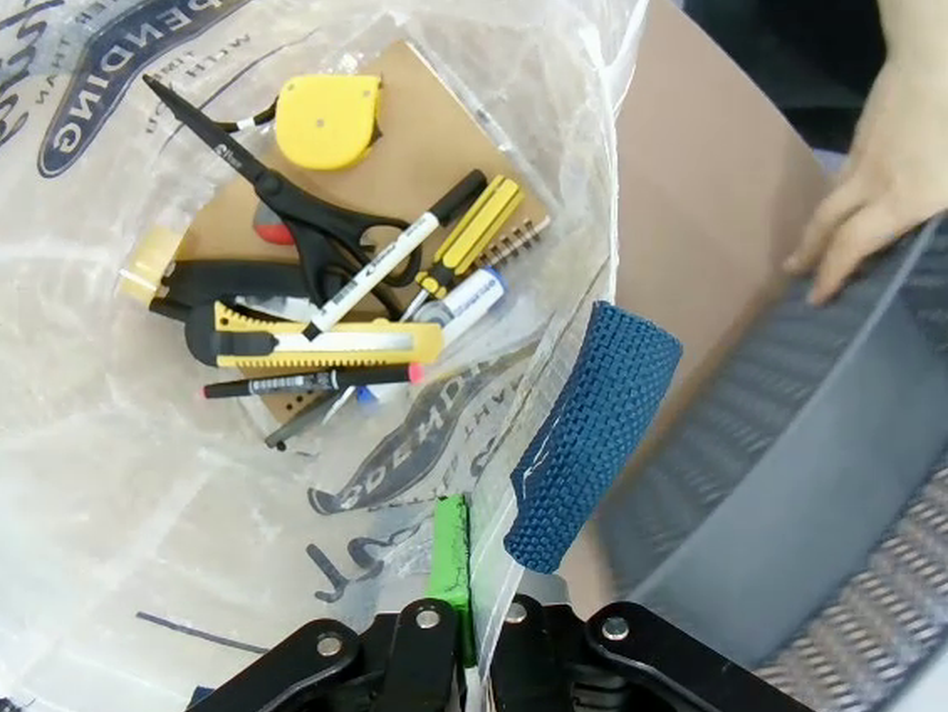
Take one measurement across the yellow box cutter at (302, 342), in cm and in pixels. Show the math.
True span ~ 13.6 cm
Edges: (184, 331), (438, 355)
Span in pixels = sqrt((438 - 184)**2 + (355 - 331)**2) = 255 px
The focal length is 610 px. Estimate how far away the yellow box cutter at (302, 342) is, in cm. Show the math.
Distance = focal length * true span / span in pixels = 610 * 13.6 / 255 = 32.5 cm
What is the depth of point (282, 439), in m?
0.330
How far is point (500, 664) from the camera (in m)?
0.087
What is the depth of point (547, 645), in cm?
9.0
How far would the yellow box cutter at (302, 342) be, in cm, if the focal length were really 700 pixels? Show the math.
Distance = focal length * true span / span in pixels = 700 * 13.6 / 255 = 37.3 cm
